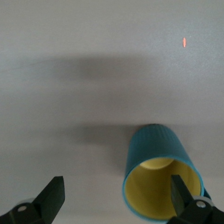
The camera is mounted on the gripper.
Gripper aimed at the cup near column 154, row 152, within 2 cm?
no
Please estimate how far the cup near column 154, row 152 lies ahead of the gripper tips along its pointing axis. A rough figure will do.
3 cm
